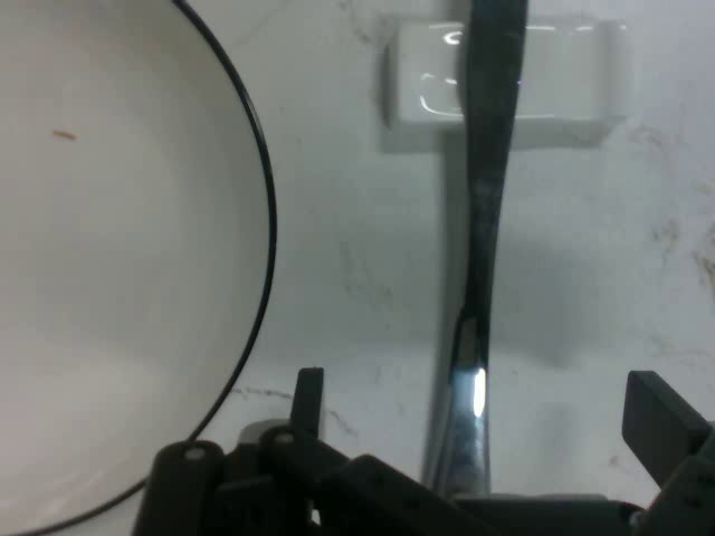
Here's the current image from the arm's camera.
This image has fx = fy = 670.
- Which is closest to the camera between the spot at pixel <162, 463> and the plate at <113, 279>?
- the spot at pixel <162, 463>
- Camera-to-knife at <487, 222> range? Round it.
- 21 cm
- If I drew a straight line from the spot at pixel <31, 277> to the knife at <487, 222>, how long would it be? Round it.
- 14 cm
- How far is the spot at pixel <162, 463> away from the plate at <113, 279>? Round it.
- 11 cm
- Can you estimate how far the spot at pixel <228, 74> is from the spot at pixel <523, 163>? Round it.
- 10 cm
